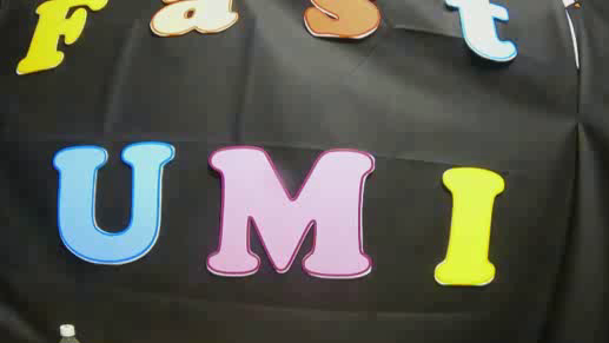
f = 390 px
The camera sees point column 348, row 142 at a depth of 85.9 centimetres.
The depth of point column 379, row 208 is 83.1 centimetres.
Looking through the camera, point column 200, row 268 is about 80.3 centimetres away.
